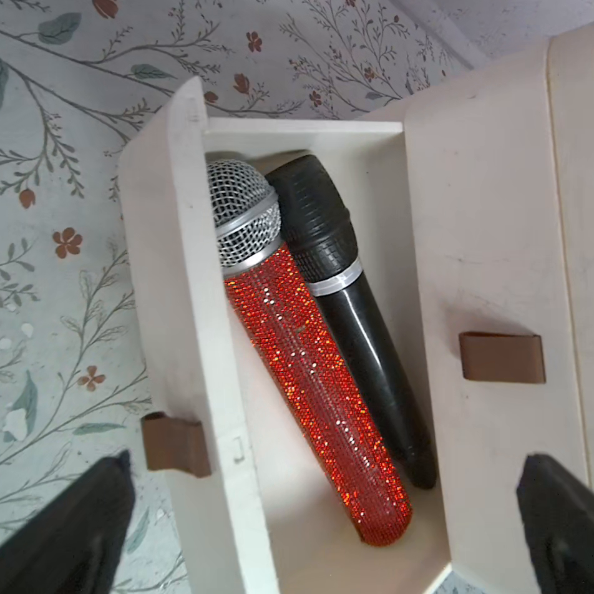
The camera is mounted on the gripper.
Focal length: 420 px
how long is the red microphone near <271, 299>
A) 216 mm B) 153 mm
-> A)
70 mm wide hole, the red microphone near <271, 299> pass or not
A) Yes B) No
-> A)
Please report the distance between the lens and the black microphone near <317, 229>.
A) 336 mm B) 218 mm
-> B)
